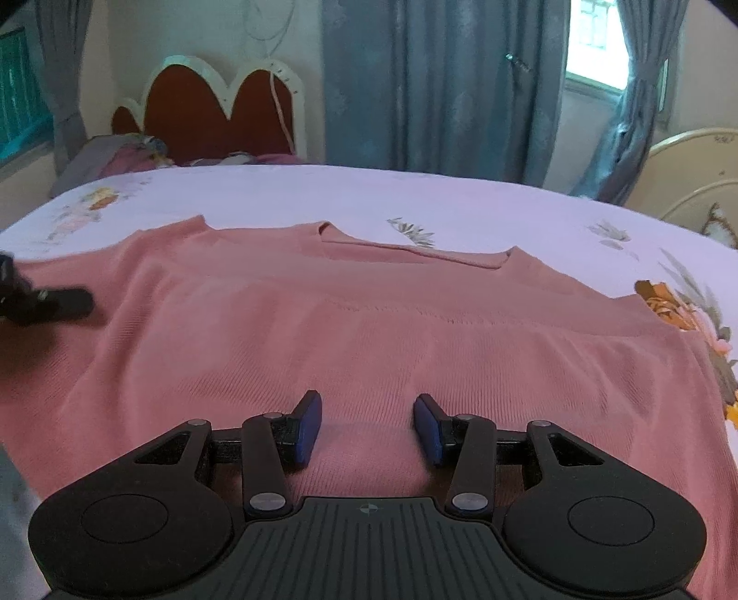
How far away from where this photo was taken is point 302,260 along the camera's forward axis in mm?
249

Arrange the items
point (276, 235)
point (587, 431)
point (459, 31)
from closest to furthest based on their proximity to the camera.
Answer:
point (587, 431), point (276, 235), point (459, 31)

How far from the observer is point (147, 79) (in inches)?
46.40

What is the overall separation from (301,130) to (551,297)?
51.65 inches

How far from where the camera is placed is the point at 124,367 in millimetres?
140

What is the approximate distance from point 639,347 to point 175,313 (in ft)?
0.961

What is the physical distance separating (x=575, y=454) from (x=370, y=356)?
0.321 ft

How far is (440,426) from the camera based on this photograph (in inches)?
3.87

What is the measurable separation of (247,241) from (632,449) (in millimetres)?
315

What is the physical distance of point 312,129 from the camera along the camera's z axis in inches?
48.14

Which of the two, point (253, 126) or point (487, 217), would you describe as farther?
point (253, 126)

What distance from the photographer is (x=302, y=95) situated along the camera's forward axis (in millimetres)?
1128

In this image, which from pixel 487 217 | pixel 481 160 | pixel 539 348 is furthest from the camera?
pixel 481 160

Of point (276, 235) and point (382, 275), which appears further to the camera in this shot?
point (276, 235)

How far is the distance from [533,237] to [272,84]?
130.4cm

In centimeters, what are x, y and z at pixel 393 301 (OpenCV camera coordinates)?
(1.7, -1.0, 20.0)

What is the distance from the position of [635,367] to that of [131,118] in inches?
86.33

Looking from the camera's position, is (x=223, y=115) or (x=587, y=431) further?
(x=223, y=115)

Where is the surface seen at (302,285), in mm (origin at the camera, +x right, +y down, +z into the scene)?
(-37, -20, 198)

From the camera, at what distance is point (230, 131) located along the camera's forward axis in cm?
127.0

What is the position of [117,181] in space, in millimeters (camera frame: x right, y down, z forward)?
(-494, -274, 509)

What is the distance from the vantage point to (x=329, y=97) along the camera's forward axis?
1068 mm

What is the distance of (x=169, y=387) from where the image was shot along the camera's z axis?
0.439ft
